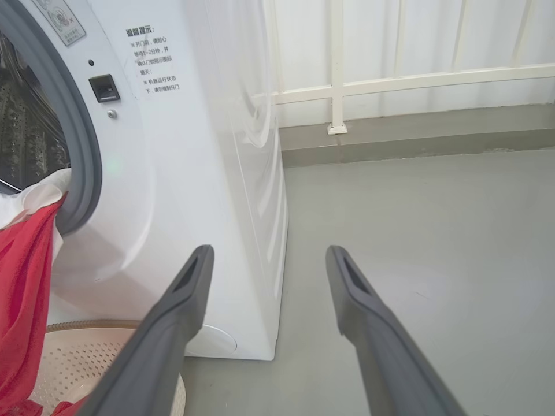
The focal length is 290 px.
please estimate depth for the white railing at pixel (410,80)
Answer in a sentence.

The white railing at pixel (410,80) appears at a camera distance of 1.060 m.

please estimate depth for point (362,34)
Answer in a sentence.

Point (362,34) appears at a camera distance of 1.063 m.

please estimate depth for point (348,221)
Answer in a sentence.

Point (348,221) appears at a camera distance of 0.799 m.

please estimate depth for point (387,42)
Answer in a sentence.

Point (387,42) appears at a camera distance of 1.072 m.

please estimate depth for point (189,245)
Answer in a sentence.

Point (189,245) appears at a camera distance of 0.323 m.

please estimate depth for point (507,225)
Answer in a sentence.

Point (507,225) appears at a camera distance of 0.708 m.

